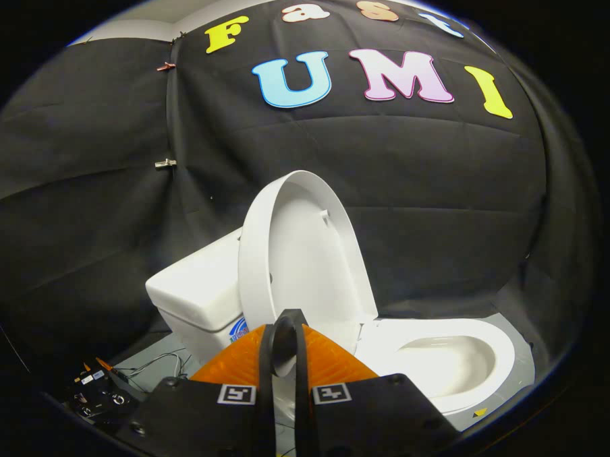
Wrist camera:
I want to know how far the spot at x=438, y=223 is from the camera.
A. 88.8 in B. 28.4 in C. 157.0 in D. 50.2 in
B. 28.4 in
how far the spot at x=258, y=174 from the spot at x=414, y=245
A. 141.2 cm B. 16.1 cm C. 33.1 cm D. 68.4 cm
D. 68.4 cm
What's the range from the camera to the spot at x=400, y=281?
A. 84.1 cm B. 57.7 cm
A. 84.1 cm
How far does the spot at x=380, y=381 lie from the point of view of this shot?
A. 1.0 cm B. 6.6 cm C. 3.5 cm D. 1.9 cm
B. 6.6 cm
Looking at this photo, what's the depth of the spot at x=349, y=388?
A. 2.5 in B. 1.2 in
A. 2.5 in
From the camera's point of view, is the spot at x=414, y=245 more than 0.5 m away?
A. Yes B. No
A. Yes
